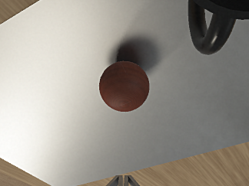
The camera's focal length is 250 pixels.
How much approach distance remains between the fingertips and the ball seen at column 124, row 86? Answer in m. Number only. 0.080
